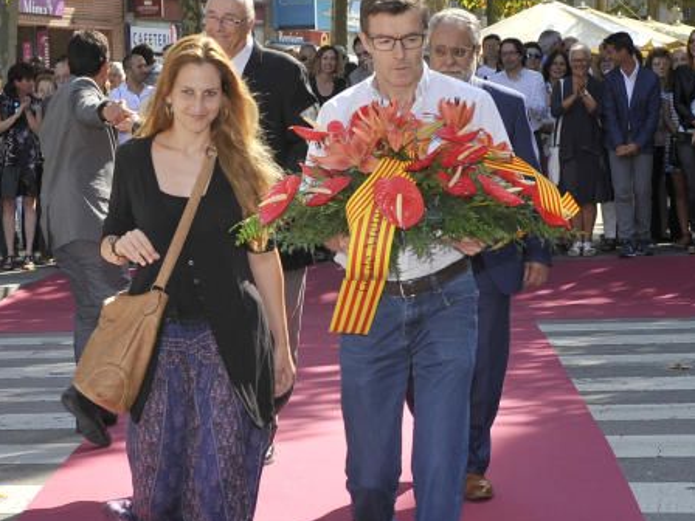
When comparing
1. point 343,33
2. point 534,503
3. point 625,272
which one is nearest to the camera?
point 534,503

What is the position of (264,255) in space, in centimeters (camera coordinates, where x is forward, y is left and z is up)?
(587, 26, 2)

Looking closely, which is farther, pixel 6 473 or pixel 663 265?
pixel 663 265

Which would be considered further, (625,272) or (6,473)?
(625,272)

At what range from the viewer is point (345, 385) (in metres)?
5.61

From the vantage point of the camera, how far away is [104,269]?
931 cm

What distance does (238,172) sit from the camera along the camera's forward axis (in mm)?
5878

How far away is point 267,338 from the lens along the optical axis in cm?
584

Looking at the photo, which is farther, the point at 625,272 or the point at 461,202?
the point at 625,272

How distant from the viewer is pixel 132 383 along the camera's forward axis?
5.68m

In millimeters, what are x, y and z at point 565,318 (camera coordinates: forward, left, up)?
(14245, -1649, -440)

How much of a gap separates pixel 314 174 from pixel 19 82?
1410cm

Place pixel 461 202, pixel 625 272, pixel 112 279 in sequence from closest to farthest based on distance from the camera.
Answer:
pixel 461 202 < pixel 112 279 < pixel 625 272

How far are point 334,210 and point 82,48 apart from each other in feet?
13.0

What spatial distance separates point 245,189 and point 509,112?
1557mm

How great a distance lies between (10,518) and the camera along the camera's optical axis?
7781 millimetres

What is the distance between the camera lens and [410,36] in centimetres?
562

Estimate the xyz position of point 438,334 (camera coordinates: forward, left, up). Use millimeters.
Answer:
(5471, -264, -215)

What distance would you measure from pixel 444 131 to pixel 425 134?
0.23 ft

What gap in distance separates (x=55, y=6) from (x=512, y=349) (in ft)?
107

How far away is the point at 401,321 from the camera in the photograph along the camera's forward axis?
5.48 m

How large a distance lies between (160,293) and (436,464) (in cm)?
101

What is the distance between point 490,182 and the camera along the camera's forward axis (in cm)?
532
